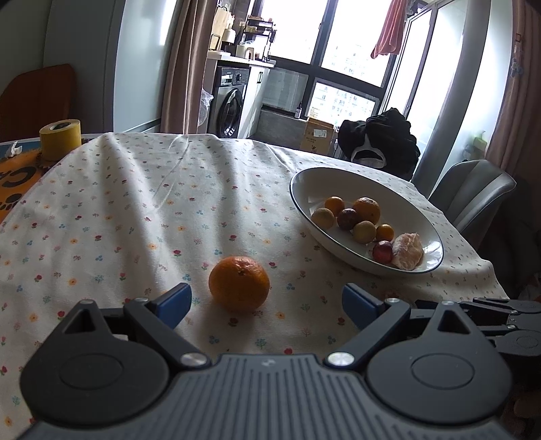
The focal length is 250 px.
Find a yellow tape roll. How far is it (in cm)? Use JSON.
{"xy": [61, 139], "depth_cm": 28.4}
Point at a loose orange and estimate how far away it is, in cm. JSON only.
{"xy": [239, 283], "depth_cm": 16.5}
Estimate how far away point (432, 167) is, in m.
1.119
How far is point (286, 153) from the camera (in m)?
0.476
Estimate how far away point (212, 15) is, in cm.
86.9
